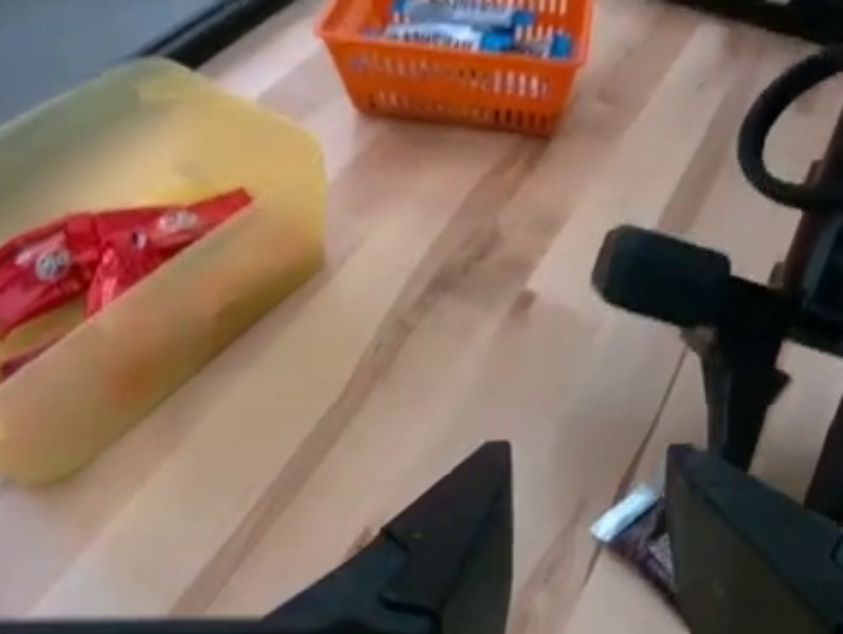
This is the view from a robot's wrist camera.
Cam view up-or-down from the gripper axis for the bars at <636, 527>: down
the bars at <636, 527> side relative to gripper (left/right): right
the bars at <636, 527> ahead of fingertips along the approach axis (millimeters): 143
